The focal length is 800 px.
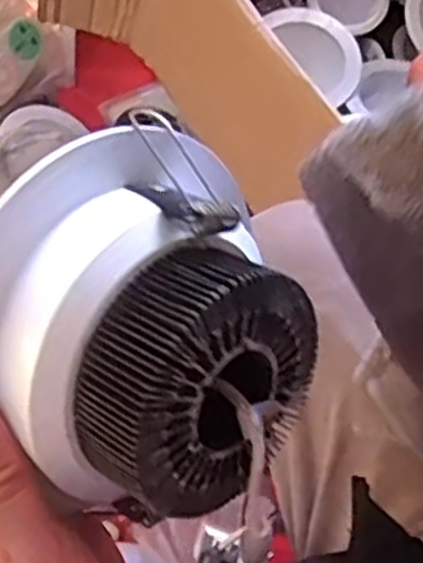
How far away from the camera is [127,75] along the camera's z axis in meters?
1.09

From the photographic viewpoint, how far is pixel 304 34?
0.92m

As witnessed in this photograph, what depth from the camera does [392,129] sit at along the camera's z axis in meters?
0.24

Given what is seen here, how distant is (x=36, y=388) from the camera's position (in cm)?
21.7

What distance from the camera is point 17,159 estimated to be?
2.946 feet

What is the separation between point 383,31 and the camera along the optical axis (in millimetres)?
1001

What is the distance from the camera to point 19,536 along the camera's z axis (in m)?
0.22

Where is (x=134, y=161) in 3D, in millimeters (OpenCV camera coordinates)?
(-24, -36, 245)

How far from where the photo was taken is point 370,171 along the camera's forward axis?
0.24m

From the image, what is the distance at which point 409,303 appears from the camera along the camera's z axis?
0.28 meters

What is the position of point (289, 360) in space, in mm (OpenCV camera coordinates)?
(24, 25, 245)
